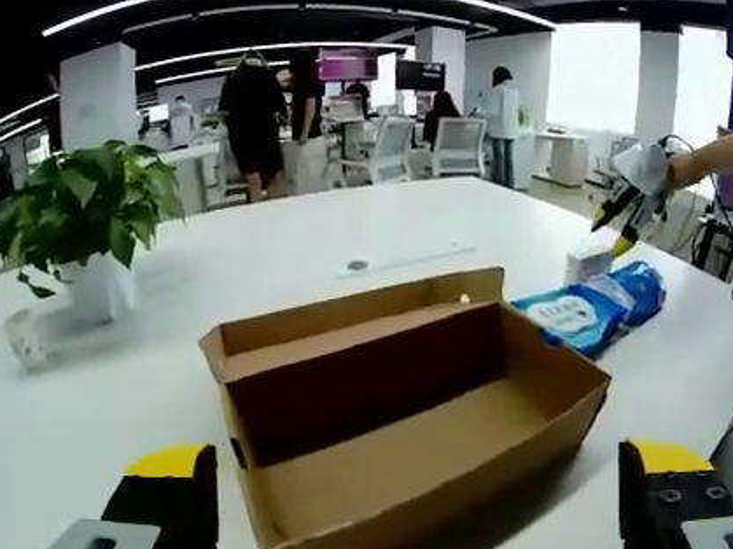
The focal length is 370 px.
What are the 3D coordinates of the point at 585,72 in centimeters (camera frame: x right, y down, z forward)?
(319.4, -315.7, 428.6)

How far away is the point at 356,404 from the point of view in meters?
0.337

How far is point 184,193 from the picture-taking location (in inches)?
113.04

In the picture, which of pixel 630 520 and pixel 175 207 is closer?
pixel 630 520

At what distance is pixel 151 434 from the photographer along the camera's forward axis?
329mm

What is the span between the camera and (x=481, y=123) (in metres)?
3.001

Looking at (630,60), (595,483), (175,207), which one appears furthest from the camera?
(630,60)

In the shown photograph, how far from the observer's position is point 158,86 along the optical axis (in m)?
5.223

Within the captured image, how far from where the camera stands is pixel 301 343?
437mm

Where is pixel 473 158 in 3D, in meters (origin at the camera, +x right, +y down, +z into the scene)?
(0.939, -1.060, 3.124)

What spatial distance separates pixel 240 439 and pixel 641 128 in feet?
18.435

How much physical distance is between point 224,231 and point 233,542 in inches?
30.96

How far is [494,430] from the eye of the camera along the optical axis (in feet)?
1.054

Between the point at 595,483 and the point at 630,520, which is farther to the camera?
the point at 595,483

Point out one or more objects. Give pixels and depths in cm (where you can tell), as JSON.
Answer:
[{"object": "potted plant", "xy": [86, 219]}, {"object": "open brown cardboard shoe box", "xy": [408, 429], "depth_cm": 33.6}, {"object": "round white table", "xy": [4, 411]}]

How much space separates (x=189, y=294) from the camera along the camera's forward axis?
23.98 inches

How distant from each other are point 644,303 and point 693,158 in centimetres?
23.8

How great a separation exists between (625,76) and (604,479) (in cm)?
572.1
